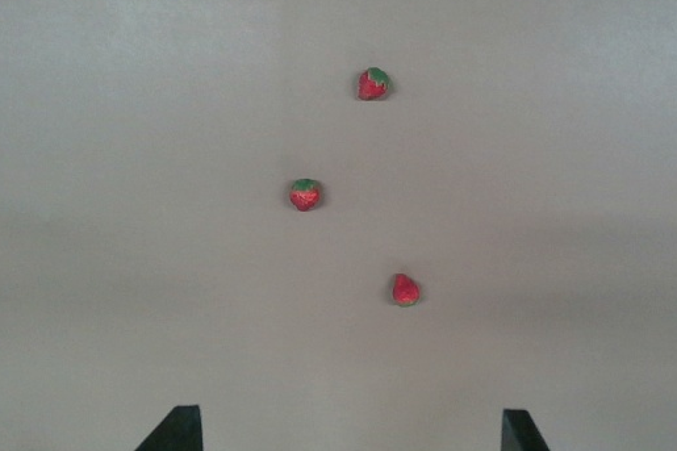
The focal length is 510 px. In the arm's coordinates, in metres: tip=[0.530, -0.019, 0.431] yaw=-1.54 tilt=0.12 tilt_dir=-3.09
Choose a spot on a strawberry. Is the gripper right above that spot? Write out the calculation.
Strawberry: at (304, 193)
Going straight down, the gripper lands at: (376, 197)
Gap right in the image ≈ -0.079 m
Gap up in the image ≈ 0.010 m
Image right, in the arm's axes = (cos(yaw), sin(yaw)) = (cos(-1.54), sin(-1.54)) = (0.031, -1.000)
Image up, in the arm's axes = (-sin(yaw), cos(yaw)) = (1.000, 0.031)
Move = gap right * image right + gap up * image up = -0.079 * (0.031, -1.000) + 0.010 * (1.000, 0.031) = (0.008, 0.079) m
Goal = tip + move = (0.530, -0.019) + (0.008, 0.079) = (0.538, 0.060) m
Length of the move = sqrt(0.008^2 + 0.079^2) = 0.079 m
Lined up (within 0.02 m)? 0.079 >= 0.02, so no
